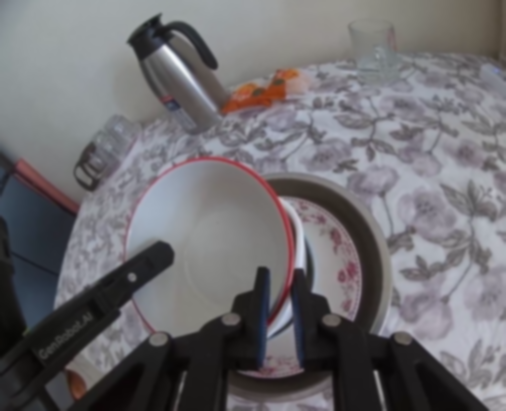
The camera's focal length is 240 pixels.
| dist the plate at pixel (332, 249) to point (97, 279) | 50 cm |
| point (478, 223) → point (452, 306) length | 10 cm |
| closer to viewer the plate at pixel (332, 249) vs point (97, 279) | the plate at pixel (332, 249) |
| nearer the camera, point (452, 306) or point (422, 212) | point (452, 306) |
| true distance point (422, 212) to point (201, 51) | 42 cm |
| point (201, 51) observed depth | 34 cm |
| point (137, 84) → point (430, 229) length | 77 cm |
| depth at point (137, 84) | 58 cm |
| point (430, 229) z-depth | 20 cm |
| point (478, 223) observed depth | 17 cm |
